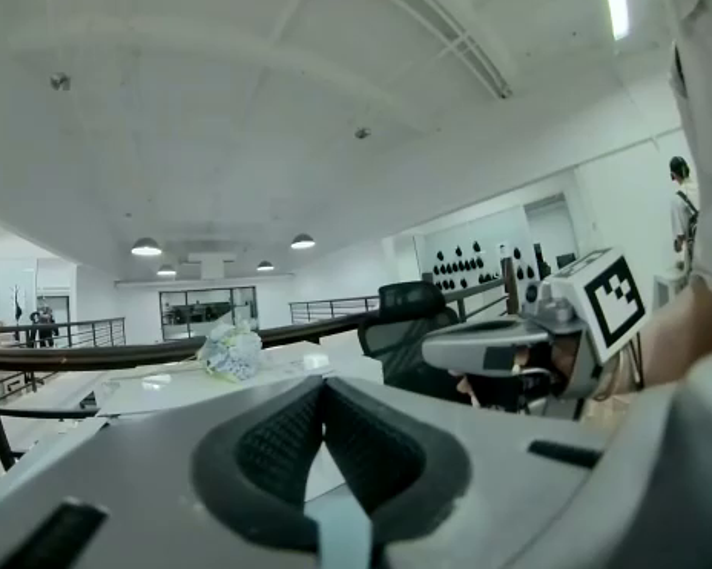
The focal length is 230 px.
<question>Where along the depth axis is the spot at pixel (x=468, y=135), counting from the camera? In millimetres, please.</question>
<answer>2939</answer>
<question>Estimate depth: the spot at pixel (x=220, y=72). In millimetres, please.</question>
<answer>1607</answer>
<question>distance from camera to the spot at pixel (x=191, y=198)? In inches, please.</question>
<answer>149.6</answer>
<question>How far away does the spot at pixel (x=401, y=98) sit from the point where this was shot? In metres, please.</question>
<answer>2.605</answer>
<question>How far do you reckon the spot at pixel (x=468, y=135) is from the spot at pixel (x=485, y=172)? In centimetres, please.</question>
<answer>62.7</answer>
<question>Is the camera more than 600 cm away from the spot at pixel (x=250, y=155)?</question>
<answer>No.</answer>
